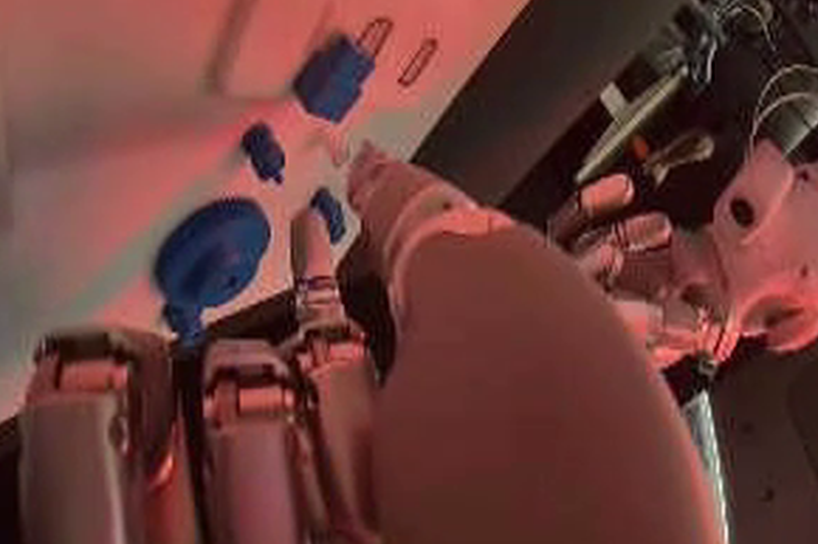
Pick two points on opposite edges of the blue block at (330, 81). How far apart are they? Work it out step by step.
Actual span ≈ 2.6 cm
Endpoints: (311, 111), (356, 43)
Apparent span = √((356 - 311)² + (111 - 43)²) = 82 px
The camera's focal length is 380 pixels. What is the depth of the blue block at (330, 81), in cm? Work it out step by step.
Distance = focal length · actual span / apparent span = 380 · 2.6 / 82 = 12.0 cm
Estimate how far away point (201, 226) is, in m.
0.152
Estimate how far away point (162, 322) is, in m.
0.194
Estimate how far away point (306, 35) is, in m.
0.114
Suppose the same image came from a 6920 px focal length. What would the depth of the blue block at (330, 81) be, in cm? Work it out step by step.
Distance = focal length · actual span / apparent span = 6920 · 2.6 / 82 = 219.4 cm
